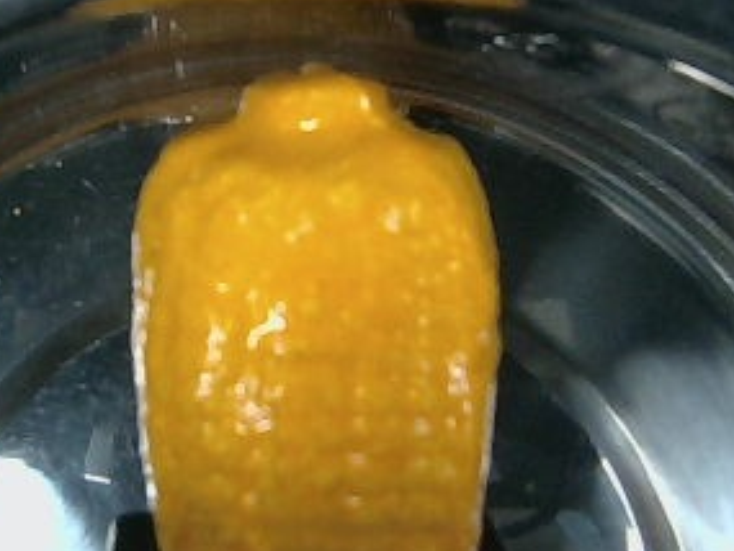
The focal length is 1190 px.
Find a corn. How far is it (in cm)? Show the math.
Location: (318, 415)
Edges: (140, 418), (493, 418)
Span in the image = 493 - 140 = 353 px
True span: about 4.1 cm
Depth = focal length * true span / span in the image = 1190 * 4.1 / 353 = 13.8 cm
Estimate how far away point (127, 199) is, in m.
0.200
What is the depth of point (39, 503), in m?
0.214
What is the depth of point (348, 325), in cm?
13.2
